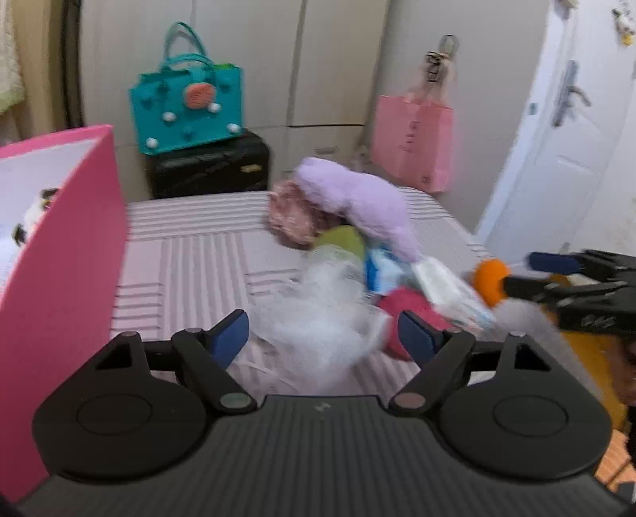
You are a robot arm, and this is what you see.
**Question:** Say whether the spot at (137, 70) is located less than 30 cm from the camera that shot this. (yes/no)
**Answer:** no

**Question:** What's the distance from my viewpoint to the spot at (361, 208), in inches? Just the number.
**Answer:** 8.8

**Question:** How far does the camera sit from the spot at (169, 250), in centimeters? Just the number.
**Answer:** 24.5

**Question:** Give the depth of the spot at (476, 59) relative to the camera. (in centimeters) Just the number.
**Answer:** 63.6

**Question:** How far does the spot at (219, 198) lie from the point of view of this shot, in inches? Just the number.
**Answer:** 12.7

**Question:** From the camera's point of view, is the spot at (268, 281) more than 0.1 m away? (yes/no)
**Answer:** yes

